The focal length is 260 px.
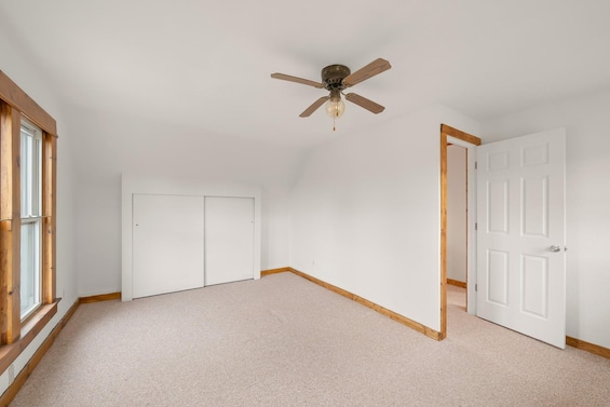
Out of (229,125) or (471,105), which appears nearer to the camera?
(471,105)

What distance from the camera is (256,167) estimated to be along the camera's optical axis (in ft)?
14.8

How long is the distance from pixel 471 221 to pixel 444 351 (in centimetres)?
155

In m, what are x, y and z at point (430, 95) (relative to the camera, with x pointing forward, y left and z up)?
(2.36, -1.16, 1.00)

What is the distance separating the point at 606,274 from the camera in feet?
7.00

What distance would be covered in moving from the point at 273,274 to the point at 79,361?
309 cm

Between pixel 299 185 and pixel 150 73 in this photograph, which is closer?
pixel 150 73

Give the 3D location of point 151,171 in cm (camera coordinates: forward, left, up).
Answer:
(392, 220, 47)

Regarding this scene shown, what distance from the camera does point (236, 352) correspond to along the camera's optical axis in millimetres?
2344

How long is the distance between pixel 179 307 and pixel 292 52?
328 cm

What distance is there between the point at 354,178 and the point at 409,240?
118 centimetres

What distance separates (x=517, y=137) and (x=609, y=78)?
73 cm

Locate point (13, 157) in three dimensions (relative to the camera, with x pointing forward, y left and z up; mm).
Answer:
(1805, 1874, 299)

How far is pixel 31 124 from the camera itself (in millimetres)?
2254

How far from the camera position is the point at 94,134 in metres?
3.27

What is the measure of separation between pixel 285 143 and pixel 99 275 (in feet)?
10.5

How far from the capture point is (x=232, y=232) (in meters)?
4.62

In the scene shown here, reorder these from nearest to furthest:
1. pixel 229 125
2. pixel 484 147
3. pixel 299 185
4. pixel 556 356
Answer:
pixel 556 356, pixel 484 147, pixel 229 125, pixel 299 185

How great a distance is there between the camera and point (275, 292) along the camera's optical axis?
13.2 feet

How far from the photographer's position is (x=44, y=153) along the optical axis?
2510 mm

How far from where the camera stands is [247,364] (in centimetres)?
216

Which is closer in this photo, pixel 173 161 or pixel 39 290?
pixel 39 290

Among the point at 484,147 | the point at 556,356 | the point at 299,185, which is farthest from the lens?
the point at 299,185
